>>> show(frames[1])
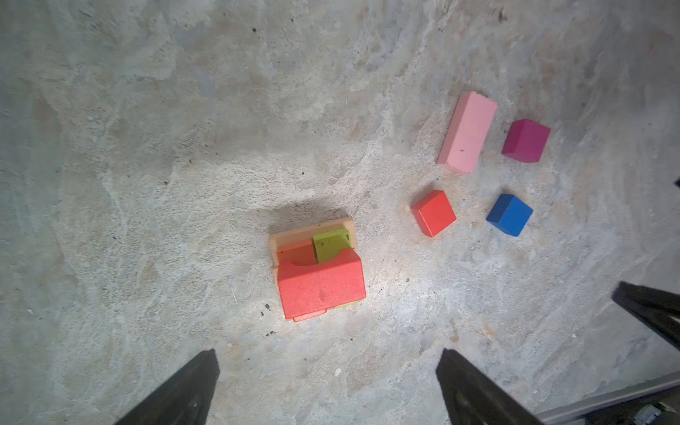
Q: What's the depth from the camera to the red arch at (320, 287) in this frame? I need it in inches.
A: about 6.6 in
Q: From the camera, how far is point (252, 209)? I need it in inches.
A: about 8.0 in
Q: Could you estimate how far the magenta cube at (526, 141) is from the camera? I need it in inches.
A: about 8.7 in
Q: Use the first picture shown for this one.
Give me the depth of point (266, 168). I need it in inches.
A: about 7.9 in
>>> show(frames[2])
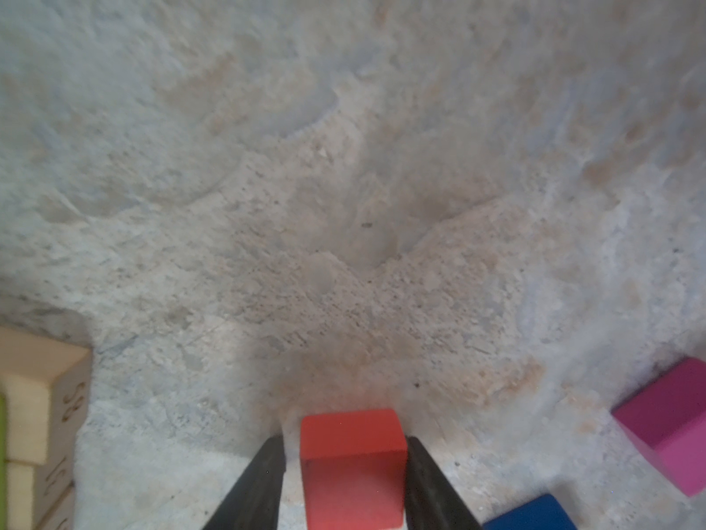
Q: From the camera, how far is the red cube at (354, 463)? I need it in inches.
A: about 3.0 in
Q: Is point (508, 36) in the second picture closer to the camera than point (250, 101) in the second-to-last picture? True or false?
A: true
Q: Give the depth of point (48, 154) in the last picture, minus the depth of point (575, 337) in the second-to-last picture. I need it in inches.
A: -9.3 in
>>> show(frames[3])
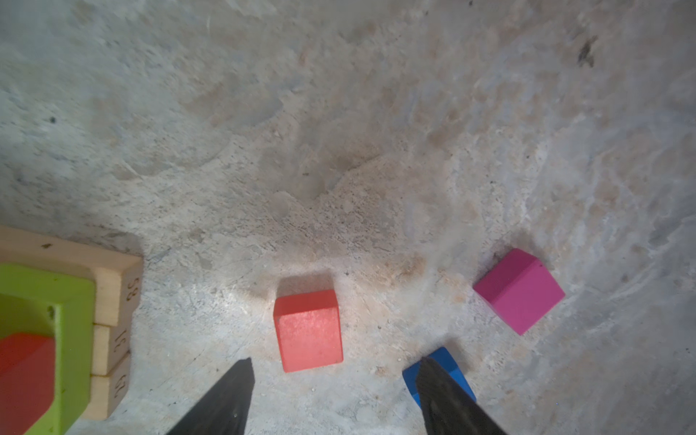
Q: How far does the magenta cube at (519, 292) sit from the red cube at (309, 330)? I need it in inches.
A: about 4.1 in
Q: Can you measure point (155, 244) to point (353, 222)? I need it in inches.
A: about 3.5 in
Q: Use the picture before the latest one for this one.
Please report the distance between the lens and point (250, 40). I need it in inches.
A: about 2.5 in
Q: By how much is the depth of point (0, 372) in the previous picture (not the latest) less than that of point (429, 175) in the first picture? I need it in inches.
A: 6.5 in
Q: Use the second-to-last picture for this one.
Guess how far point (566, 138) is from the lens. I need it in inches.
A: about 3.0 in
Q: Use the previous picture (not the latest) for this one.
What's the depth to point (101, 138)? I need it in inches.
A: about 2.6 in
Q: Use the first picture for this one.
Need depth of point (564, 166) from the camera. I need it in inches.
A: about 9.9 in
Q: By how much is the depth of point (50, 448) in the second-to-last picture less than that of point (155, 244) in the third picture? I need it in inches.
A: 1.4 in
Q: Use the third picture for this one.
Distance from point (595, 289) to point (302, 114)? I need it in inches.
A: about 7.6 in
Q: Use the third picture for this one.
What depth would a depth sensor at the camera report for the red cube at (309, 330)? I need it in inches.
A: about 4.4 in
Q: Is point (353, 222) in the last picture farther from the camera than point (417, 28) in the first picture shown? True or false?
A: false
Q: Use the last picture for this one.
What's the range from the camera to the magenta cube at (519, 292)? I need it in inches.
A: about 4.7 in
